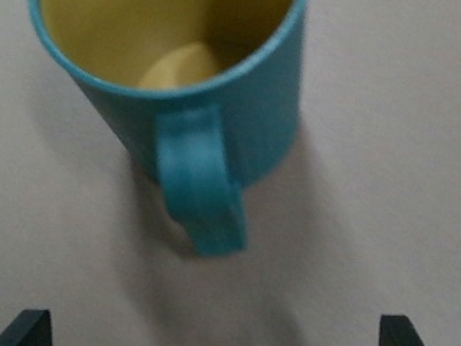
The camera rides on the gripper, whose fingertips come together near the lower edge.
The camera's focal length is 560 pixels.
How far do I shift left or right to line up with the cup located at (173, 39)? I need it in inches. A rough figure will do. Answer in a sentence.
For the fingers to line up with the cup located at (173, 39), the hand should shift 1 inch to the left.
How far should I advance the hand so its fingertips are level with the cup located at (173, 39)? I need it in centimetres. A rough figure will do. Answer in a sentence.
Counting only the direction the gripper points, the cup located at (173, 39) is ahead of the jaw tips by 9 centimetres.
